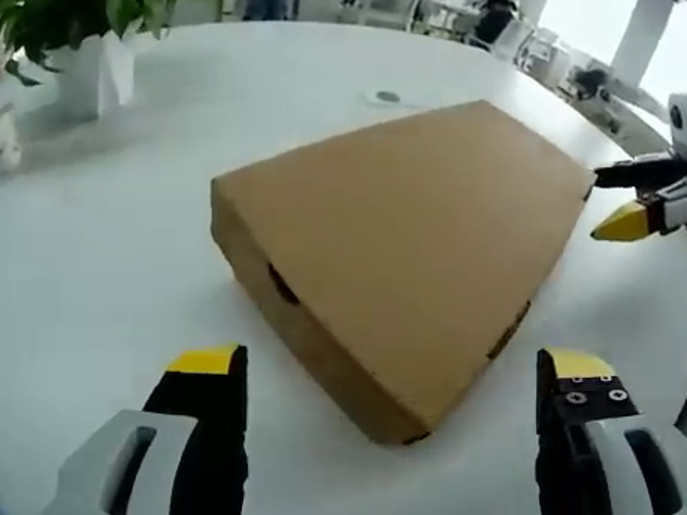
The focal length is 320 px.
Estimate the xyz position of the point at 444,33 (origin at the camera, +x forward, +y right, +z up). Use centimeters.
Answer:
(340.0, 130.9, 305.8)

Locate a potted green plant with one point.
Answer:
(90, 2)

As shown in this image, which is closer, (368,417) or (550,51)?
(368,417)

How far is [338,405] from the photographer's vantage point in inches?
6.91

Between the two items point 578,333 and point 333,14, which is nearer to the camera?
point 578,333

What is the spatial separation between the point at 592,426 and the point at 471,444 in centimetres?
13.7

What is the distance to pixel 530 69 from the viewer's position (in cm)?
344.5

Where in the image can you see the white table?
[90, 261]

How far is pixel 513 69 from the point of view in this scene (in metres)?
0.829

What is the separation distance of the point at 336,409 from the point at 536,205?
7.24 inches

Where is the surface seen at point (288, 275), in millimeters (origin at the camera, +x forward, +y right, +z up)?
(129, -22, -8)

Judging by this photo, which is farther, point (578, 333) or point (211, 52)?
point (211, 52)

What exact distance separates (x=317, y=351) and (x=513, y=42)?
3423 mm

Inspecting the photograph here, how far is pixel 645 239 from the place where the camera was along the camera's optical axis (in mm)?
331

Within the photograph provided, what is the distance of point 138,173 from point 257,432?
27.2cm

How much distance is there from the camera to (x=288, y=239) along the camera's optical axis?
140 mm

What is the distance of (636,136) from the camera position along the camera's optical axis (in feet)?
4.493

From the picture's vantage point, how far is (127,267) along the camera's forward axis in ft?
0.696

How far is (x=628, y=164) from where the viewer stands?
216 millimetres

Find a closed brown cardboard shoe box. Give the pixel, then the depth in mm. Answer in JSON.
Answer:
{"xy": [402, 254], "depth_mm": 143}
